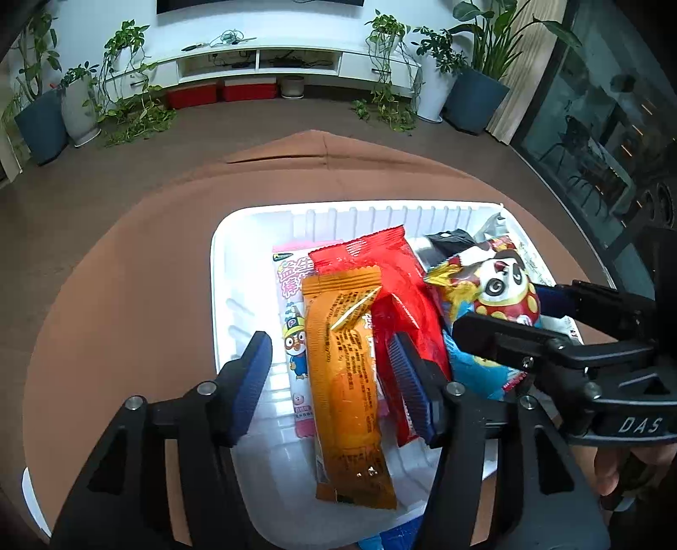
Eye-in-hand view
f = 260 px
Question: depth of point (x=371, y=476)
I need it in centimetres.
Answer: 8.7

Question: depth of point (x=183, y=84)
I need it in centimetres.
Answer: 117.8

Question: depth of point (x=211, y=396)
I need it in centimetres.
Answer: 7.1

Question: depth of point (x=422, y=368)
I need it in centimetres.
Answer: 8.9

Question: depth of point (x=439, y=95)
I need it in centimetres.
Answer: 146.8

Question: depth of point (x=215, y=229)
I need it in centimetres.
Answer: 22.2

Question: Is point (x=225, y=332) more than 30 centimetres from where the picture was taken? (yes/no)
Answer: no

